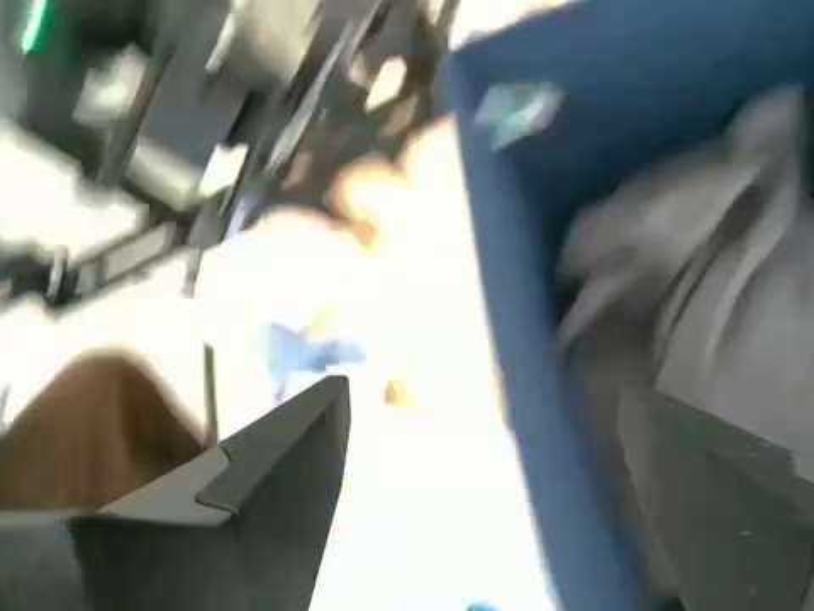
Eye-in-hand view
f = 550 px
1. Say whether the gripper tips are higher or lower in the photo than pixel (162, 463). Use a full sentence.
The gripper tips are higher in the photo.
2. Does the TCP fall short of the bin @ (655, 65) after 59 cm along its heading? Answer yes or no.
No
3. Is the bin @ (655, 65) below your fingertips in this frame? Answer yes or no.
No.
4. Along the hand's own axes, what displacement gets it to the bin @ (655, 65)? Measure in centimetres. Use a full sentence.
You'd move 13.2 cm to the right, 8.0 cm up and 29.3 cm forward.
